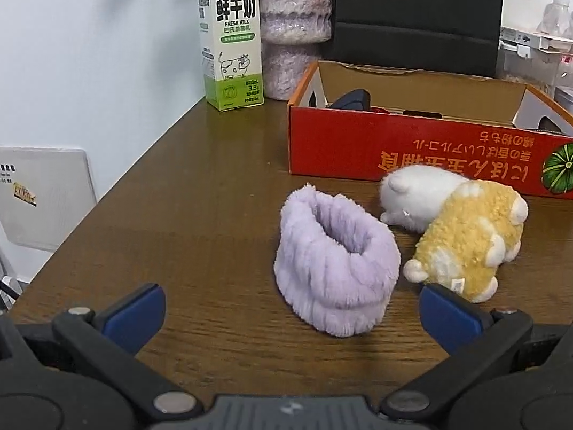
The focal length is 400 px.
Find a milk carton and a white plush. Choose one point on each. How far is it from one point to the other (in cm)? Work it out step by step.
Milk carton: at (231, 36), depth ≈ 52.5 cm
White plush: at (421, 195), depth ≈ 28.1 cm
Gap in the image plane ≈ 28.2 cm
Depth gap = 52.5 - 28.1 = 24.4 cm
Distance = √(gap in the image plane² + depth gap²) = √(28.2² + 24.4²) = 37.3 cm
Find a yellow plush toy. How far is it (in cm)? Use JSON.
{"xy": [470, 243], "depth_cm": 21.7}
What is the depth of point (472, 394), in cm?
5.8
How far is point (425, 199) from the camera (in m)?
0.279
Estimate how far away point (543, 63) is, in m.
0.514
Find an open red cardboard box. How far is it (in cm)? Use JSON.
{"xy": [433, 147], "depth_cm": 35.2}
